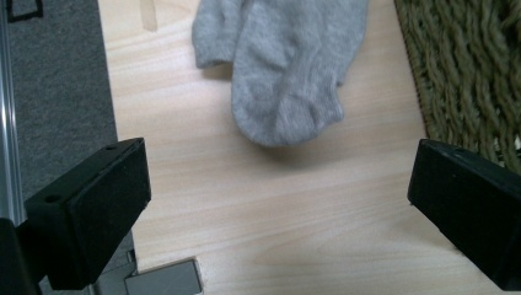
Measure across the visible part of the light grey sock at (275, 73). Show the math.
Real size ≈ 7.0 cm
Endpoints: (234, 73), (344, 73)
Apparent size = 344 - 234 = 110 px
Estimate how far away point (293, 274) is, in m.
0.17
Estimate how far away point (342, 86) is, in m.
0.17
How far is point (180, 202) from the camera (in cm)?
16.9
